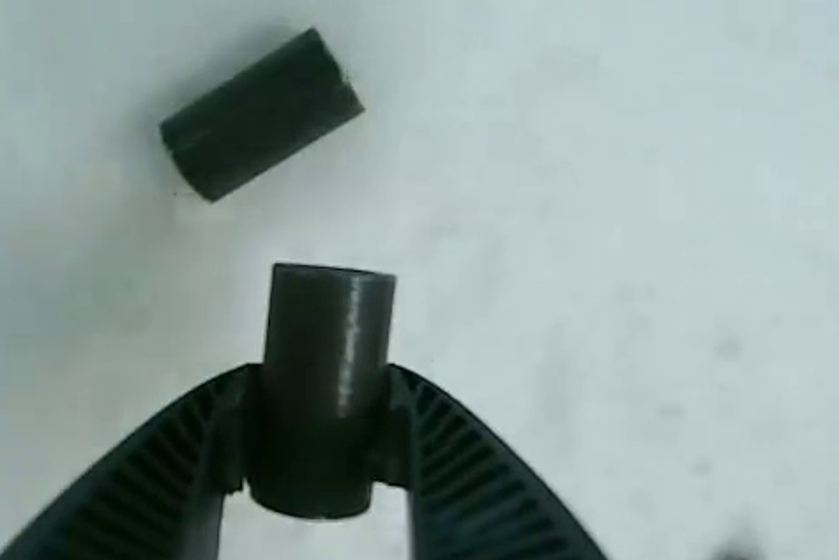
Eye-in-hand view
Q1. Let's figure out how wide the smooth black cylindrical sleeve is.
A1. about 1.9 centimeters

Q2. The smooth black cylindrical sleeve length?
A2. about 3.8 centimeters

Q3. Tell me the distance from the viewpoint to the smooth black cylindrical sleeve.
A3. about 11.6 centimeters

